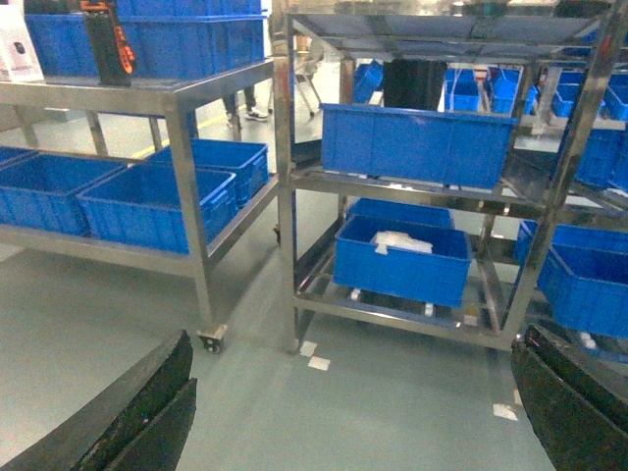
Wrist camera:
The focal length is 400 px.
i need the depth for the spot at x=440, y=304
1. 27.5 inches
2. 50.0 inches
2
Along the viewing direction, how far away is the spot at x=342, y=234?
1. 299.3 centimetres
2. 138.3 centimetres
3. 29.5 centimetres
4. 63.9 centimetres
2
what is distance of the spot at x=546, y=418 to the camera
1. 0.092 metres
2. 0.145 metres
1
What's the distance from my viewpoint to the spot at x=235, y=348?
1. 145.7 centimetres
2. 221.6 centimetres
1
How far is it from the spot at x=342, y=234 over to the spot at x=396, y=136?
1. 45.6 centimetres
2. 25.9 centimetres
1
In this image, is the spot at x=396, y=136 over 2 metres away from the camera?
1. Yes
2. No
2
